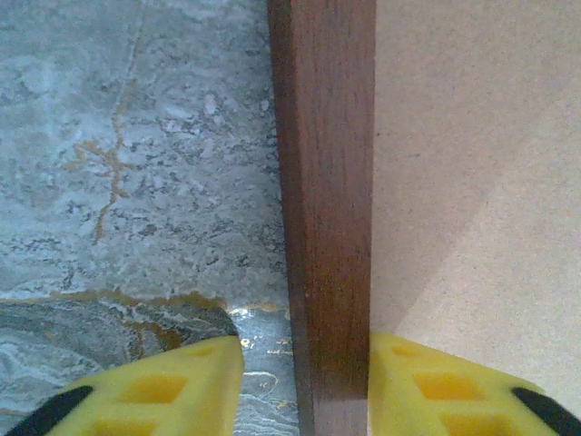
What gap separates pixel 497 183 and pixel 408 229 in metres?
0.03

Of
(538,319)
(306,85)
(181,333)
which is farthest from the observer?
(538,319)

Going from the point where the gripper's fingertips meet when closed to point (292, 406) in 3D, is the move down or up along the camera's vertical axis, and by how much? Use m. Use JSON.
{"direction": "down", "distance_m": 0.020}

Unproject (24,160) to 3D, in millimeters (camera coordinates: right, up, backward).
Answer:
(-49, 11, -64)

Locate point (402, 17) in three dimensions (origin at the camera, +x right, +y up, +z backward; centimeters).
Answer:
(2.3, 4.2, -7.5)

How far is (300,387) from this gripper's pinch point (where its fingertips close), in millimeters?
11

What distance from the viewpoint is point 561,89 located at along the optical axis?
0.300 feet

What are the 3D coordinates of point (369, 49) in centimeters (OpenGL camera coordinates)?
(1.3, 2.9, -6.2)

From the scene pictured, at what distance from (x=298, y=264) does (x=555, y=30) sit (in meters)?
0.09

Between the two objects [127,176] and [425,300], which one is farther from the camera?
[425,300]

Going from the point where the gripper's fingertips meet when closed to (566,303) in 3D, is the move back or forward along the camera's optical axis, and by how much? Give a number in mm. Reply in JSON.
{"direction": "forward", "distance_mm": 27}

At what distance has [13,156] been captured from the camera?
0.06 m

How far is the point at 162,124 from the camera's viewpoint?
2.72 inches

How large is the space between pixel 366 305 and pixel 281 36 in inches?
2.22

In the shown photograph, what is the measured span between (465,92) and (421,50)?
0.02 m

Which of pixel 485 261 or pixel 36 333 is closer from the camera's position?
pixel 36 333

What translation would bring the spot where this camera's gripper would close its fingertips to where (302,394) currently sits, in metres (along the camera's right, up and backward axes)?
(0.001, -0.012, -0.001)

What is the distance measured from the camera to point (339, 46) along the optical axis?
6.0 cm

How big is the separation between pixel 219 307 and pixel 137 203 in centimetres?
3.1

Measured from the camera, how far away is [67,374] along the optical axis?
0.08 m

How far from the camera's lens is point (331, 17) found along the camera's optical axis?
0.192 ft

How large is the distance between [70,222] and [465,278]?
0.333ft

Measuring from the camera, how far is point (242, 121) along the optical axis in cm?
7.3

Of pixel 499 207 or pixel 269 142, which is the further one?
pixel 499 207

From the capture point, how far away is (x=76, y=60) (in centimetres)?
6.2

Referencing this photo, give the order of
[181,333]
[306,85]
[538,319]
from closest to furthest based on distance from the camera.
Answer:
[306,85] → [181,333] → [538,319]

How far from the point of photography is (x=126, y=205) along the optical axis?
0.07 meters
